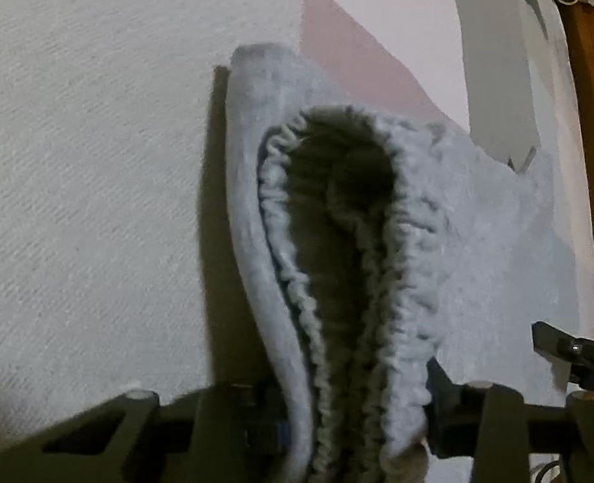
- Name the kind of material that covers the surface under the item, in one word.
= Fabric
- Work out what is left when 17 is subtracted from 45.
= Subtracting 17 from 45 leaves 28.
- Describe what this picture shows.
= A folded light grey garment with a gathered, elastic-looking edge lies on pastel-patterned fabric, with dark gripper parts visible along the bottom of the view.
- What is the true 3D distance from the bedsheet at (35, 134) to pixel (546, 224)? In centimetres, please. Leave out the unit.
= 35.2
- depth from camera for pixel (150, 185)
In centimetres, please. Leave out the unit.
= 11.5
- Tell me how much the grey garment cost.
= Can't tell from a photo.
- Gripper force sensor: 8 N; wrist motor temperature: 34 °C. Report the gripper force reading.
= 8 N
